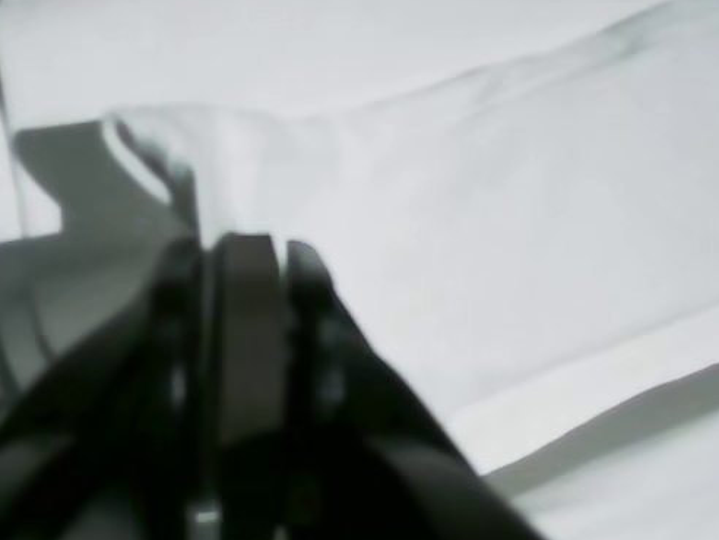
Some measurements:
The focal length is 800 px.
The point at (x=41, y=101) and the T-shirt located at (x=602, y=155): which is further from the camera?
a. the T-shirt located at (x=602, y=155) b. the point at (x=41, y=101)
a
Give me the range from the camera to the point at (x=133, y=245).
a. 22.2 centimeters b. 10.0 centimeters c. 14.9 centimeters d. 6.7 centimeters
c
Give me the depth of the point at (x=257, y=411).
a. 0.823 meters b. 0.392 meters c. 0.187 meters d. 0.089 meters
d
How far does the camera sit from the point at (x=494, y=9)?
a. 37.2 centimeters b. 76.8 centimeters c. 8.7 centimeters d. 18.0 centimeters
d
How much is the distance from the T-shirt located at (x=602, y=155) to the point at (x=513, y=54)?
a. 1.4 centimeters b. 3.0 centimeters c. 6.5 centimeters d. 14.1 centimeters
b
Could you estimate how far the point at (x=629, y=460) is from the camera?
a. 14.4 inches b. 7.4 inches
b
